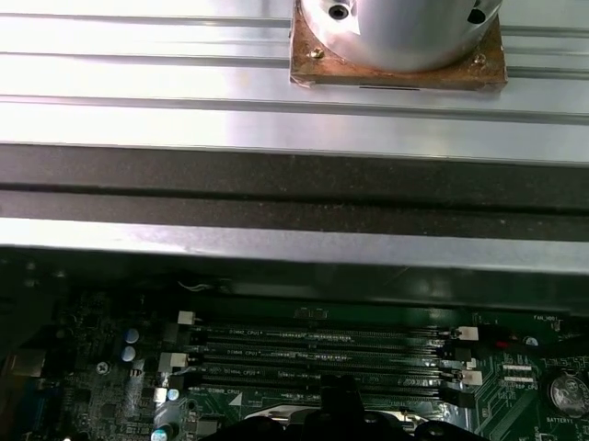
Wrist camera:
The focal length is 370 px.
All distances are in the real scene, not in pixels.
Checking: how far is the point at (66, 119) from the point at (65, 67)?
4.9 centimeters
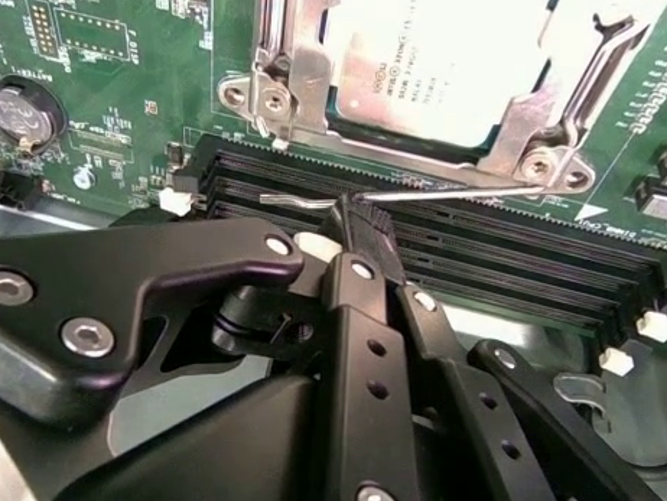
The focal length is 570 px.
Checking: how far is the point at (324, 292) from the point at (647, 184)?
9.2 centimeters
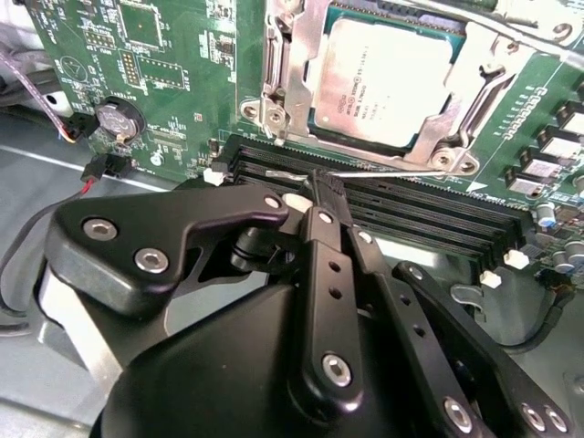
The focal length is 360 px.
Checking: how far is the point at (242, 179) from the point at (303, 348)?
12.4 centimeters
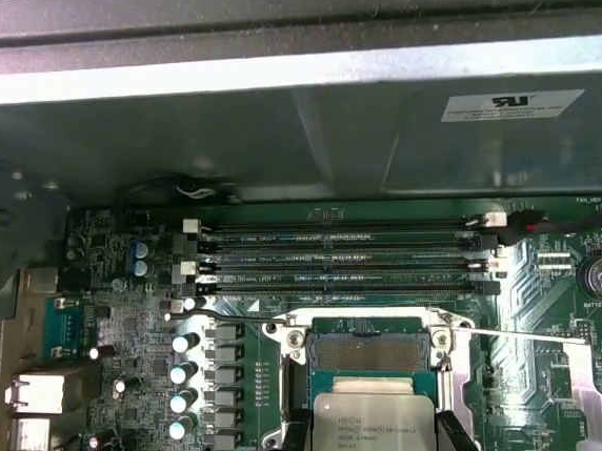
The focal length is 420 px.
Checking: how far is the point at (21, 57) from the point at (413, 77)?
6.6 centimeters
